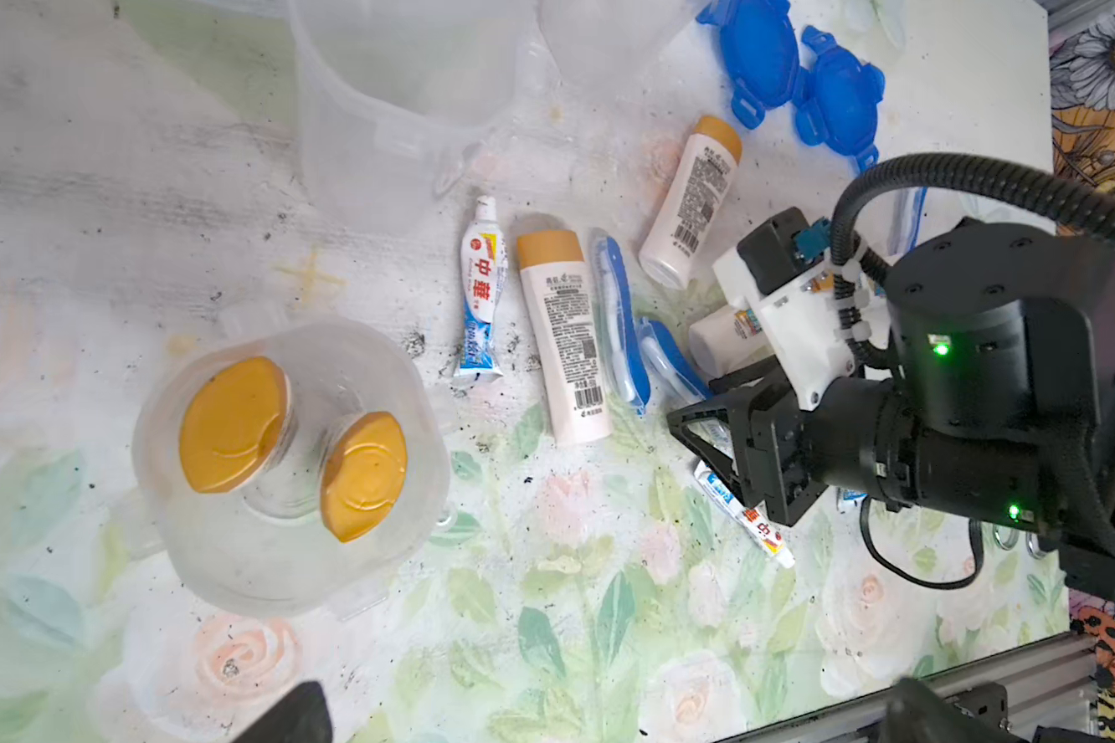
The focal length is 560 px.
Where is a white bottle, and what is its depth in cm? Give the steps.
Pixel: (557, 282)
Opposite edges: (545, 232), (589, 441)
Size in pixels = √((589 − 545)² + (441 − 232)²) = 214 px
True size ≈ 11.6 cm
Distance = focal length × true size ÷ size in pixels = 560 × 11.6 ÷ 214 = 30.4 cm
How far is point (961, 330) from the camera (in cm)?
19.4
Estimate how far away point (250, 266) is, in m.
0.27
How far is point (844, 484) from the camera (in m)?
0.29
